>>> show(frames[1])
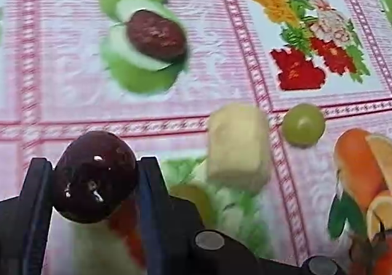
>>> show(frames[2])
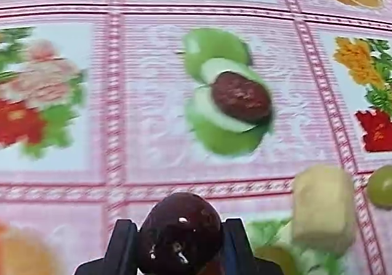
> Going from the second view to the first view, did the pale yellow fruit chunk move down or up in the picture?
up
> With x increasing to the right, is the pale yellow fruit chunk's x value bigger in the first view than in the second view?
no
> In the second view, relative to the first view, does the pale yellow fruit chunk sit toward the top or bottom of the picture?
bottom
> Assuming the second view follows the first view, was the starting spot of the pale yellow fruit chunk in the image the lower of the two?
no
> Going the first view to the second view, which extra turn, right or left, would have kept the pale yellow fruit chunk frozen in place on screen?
right
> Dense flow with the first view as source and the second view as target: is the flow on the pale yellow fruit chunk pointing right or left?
right
